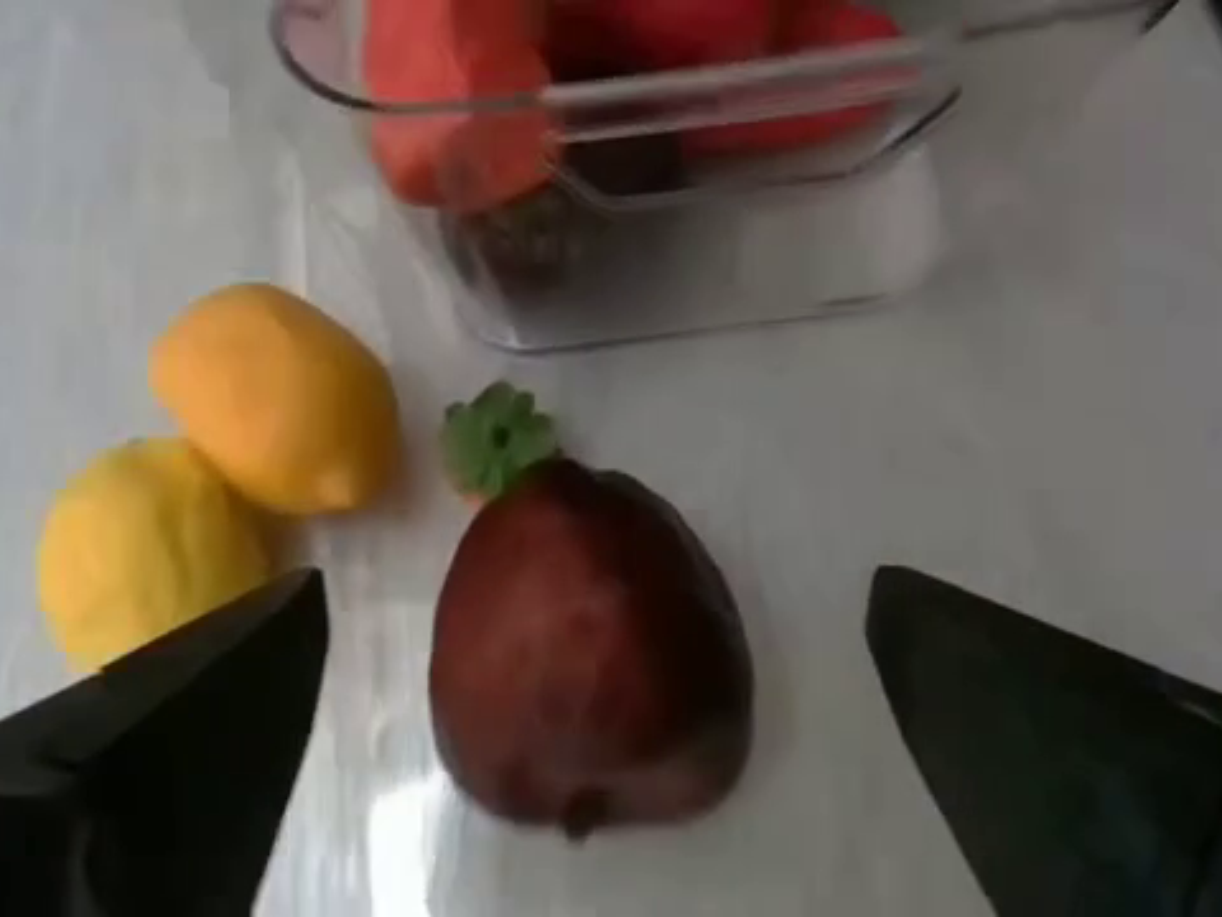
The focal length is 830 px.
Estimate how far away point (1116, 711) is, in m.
0.067
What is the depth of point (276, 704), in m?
0.090
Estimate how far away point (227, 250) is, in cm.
26.6
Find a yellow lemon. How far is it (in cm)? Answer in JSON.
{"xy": [148, 543], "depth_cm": 18.4}
